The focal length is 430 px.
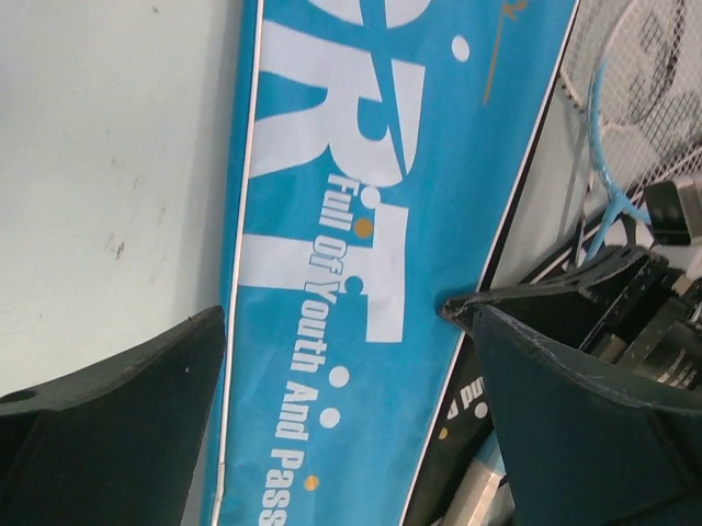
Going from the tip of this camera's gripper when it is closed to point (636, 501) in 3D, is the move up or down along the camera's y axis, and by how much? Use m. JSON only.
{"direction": "down", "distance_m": 0.019}

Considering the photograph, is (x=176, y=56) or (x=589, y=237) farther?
(x=589, y=237)

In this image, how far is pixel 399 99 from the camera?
26.0 centimetres

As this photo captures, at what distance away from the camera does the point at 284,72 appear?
0.24 metres

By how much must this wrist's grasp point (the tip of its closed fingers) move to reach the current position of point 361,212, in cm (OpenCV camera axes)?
(0.6, -5.0, 10.5)

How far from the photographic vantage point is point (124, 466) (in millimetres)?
82

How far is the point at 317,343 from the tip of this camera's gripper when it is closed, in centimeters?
10.2

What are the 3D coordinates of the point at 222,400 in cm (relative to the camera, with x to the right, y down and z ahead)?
(-7.1, 7.2, 22.8)

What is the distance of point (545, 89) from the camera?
0.960 ft

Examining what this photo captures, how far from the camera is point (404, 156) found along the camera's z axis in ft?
0.86

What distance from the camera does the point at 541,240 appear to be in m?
0.37

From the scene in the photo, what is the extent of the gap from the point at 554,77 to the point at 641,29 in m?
0.17

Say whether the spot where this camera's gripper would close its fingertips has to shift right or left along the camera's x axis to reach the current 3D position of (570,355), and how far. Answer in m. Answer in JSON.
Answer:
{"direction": "right", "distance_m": 0.052}

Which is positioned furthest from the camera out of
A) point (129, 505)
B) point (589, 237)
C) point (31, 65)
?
point (589, 237)

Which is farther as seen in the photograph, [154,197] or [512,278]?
[512,278]

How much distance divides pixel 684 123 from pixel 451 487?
424mm

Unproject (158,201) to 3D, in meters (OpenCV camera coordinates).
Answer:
(-0.106, -0.035, 0.231)

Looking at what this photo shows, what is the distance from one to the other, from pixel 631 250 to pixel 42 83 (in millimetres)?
322

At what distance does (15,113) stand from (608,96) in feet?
1.40

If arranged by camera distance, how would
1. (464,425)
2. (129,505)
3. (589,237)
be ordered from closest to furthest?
1. (129,505)
2. (464,425)
3. (589,237)

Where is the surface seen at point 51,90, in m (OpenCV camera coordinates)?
(-0.147, -0.085, 0.205)

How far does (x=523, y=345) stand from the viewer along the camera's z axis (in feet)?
0.35

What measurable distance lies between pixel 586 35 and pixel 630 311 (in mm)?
250

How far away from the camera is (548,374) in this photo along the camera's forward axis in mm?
92

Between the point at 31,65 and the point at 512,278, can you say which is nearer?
the point at 31,65

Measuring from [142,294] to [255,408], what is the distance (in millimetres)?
87

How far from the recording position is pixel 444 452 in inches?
12.82
